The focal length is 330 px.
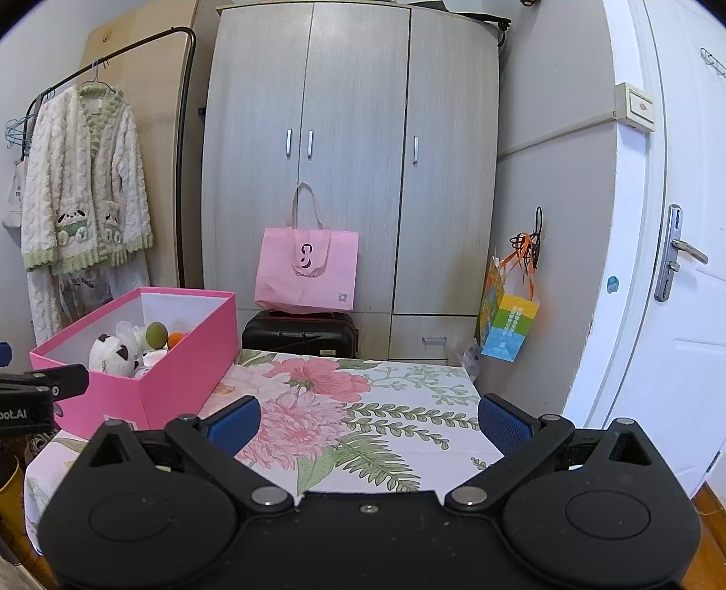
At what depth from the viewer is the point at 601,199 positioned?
0.544 m

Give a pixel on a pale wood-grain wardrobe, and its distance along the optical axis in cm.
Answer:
(353,159), 102.7 cm

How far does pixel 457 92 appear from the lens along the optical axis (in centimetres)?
96.0

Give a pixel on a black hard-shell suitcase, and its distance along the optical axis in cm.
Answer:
(298,333), 99.5 cm

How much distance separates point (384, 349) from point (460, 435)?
888 mm

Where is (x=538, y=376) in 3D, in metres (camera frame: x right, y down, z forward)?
(0.445, 0.141, 0.795)

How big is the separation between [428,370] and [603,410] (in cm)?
49.5

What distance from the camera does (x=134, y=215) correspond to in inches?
38.04

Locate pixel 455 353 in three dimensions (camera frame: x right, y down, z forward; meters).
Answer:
(0.349, 0.126, 1.305)

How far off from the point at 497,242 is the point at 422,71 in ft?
2.235

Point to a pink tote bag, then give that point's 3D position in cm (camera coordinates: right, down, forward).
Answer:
[305,272], at (-19.1, -15.2, 102.7)

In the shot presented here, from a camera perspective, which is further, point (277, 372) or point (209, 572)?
point (277, 372)

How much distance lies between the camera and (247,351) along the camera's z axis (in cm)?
56.2

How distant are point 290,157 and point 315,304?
49.8 cm

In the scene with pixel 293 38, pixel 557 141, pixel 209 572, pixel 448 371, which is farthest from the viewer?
pixel 293 38

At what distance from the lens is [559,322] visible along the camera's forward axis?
0.713 metres

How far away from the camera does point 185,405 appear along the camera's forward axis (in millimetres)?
354

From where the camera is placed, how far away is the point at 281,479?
1.017 feet

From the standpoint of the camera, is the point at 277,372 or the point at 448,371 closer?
the point at 277,372

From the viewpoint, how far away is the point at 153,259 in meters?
1.175
